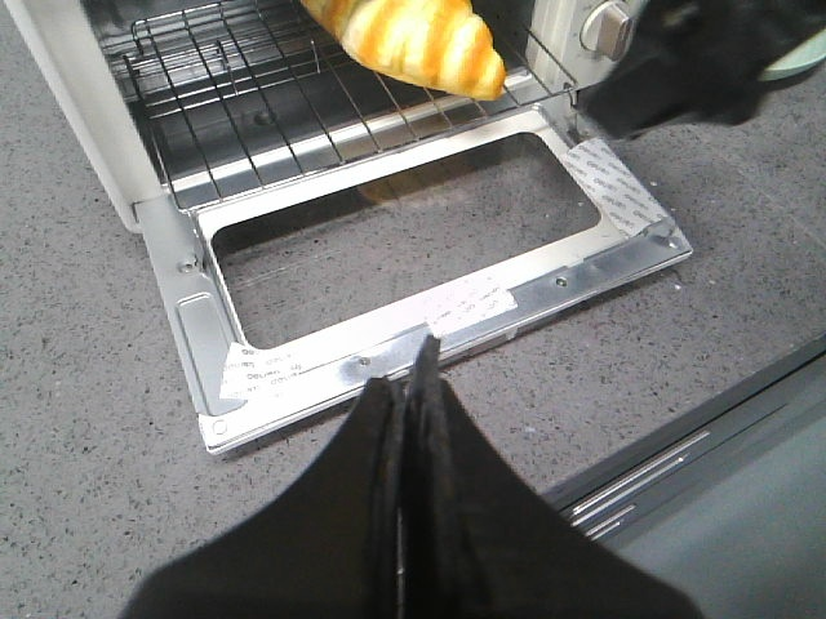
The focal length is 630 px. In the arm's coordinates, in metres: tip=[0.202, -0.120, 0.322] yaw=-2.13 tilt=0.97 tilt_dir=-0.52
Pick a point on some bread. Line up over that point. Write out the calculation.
Bread: pixel (431, 44)
Going straight down, the gripper lands at: (411, 464)
Offset right in the picture ≈ 0.004 m
Offset up in the picture ≈ 0.268 m
Picture right, in the arm's axes = (cos(yaw), sin(yaw)) = (cos(-2.13), sin(-2.13)) = (-0.531, -0.848)
Picture up, in the arm's axes = (-sin(yaw), cos(yaw)) = (0.848, -0.531)
Move = offset right × picture right + offset up × picture up = 0.004 × (-0.531, -0.848) + 0.268 × (0.848, -0.531) = (0.225, -0.146) m
Goal = tip + move = (0.202, -0.120) + (0.225, -0.146) = (0.427, -0.266) m
Length of the move = √(0.225² + (-0.146)²) = 0.268 m
Lined up to begin with (within 0.02 m)? 0.268 ≥ 0.02, so no
